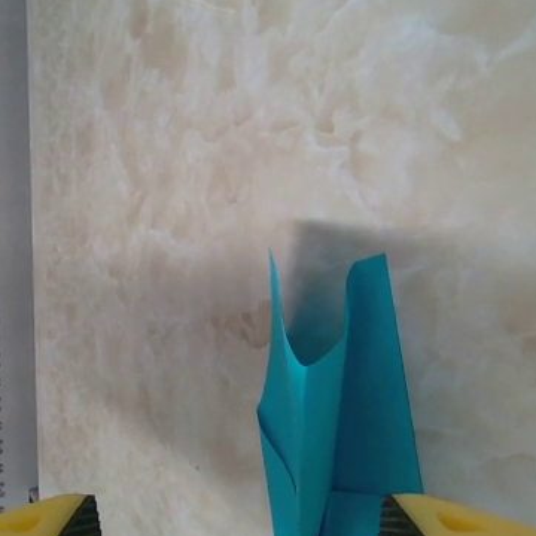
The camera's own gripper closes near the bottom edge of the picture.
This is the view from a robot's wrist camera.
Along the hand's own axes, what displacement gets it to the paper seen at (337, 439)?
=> Right: 4.6cm, down: 10.2cm, forward: 14.6cm.
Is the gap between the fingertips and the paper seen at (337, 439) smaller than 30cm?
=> Yes.
